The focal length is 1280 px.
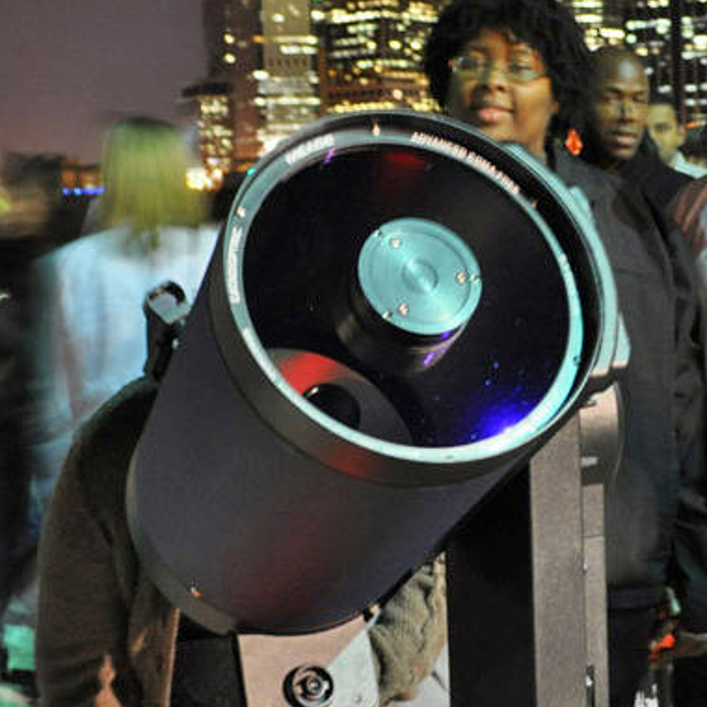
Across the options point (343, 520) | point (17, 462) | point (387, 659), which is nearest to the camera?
point (343, 520)

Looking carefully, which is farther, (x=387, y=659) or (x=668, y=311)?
(x=668, y=311)

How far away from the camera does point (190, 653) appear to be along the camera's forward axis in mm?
1296

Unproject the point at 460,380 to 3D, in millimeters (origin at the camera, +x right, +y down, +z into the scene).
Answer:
(82, 20, 995)

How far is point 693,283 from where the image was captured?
7.20 ft

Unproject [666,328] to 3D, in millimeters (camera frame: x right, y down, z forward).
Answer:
(504, -41, 2089)

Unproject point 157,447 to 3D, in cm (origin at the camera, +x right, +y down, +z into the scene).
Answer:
(-15, 7, 101)

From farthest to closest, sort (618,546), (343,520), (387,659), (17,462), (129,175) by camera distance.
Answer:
(17,462)
(129,175)
(618,546)
(387,659)
(343,520)

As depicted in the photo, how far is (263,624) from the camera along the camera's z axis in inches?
40.6

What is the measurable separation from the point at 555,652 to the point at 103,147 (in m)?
3.09

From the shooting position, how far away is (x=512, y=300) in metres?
0.99

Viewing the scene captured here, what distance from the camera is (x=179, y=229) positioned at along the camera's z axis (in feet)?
12.3

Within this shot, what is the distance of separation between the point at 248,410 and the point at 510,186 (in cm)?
28

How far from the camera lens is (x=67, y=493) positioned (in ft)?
4.26

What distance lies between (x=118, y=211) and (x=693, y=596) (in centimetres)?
215

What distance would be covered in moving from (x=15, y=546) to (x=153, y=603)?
3.44 meters

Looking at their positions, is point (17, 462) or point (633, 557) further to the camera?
point (17, 462)

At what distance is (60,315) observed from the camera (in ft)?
12.8

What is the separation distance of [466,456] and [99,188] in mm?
3363

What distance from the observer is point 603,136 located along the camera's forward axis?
422 cm

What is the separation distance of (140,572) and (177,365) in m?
0.38

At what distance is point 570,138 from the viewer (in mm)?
2600

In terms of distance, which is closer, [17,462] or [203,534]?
[203,534]
